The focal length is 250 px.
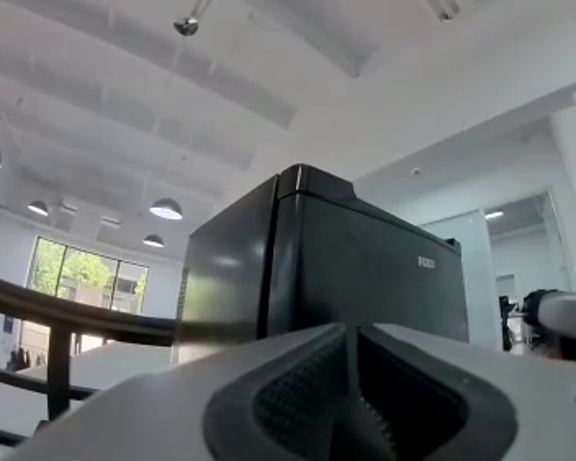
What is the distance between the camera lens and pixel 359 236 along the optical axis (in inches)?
9.45

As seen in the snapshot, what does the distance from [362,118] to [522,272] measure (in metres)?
5.976

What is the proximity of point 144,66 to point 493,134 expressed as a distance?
4.147 m

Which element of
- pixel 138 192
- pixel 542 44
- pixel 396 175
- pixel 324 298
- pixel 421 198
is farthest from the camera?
pixel 138 192

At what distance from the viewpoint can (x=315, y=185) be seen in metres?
0.221

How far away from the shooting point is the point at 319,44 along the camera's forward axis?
2242 millimetres

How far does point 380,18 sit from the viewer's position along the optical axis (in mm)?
1859

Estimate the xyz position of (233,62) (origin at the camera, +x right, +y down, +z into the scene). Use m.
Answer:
(-0.816, -2.147, 2.889)

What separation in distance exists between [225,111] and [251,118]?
42.6 cm

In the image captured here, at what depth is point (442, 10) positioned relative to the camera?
139.1cm

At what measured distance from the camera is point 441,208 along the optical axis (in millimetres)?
3308

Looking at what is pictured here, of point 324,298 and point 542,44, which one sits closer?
point 324,298

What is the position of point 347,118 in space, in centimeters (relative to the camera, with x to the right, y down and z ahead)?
(60.5, -121.5, 244.2)

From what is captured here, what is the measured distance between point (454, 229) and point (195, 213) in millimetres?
6494

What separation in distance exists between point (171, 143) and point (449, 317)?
16.431 feet

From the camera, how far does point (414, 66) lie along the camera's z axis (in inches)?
68.06

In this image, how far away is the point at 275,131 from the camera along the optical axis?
13.194 feet

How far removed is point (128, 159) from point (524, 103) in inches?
253.64

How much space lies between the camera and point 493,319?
91.08 inches

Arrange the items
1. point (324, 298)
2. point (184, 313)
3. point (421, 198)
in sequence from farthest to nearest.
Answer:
1. point (421, 198)
2. point (184, 313)
3. point (324, 298)

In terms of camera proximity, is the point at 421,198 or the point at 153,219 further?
the point at 153,219

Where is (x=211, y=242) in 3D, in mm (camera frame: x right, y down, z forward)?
(-112, 19, 374)

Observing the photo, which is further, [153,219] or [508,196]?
[153,219]
